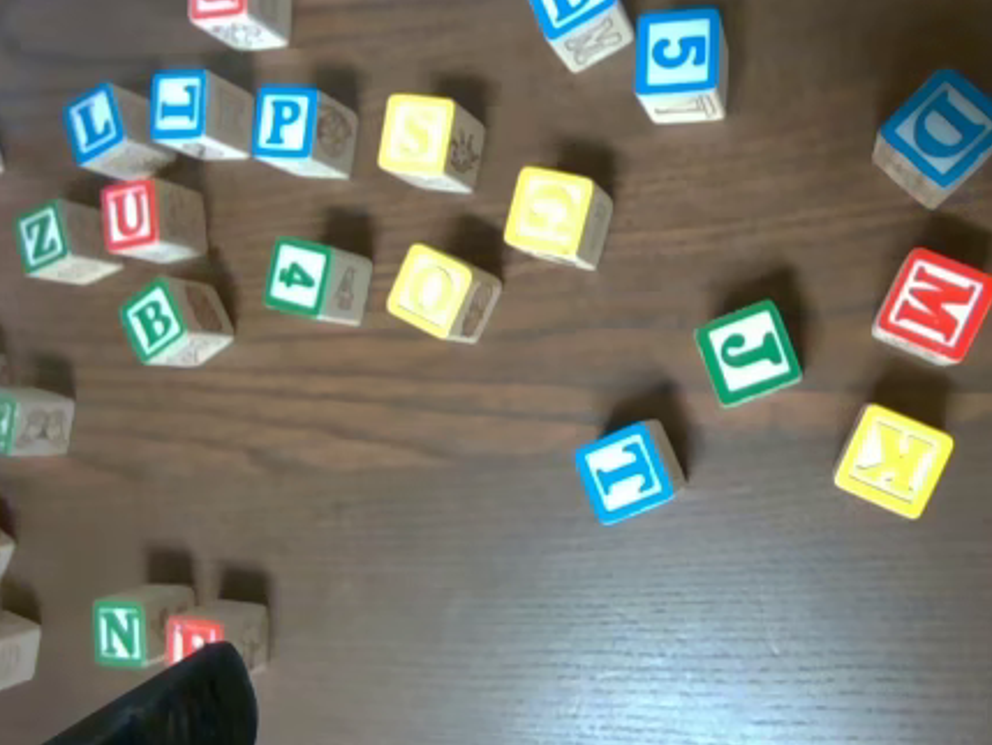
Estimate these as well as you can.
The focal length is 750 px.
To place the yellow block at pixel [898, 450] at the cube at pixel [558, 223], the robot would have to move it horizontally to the left in the image.
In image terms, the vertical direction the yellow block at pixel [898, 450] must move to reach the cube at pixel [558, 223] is up.
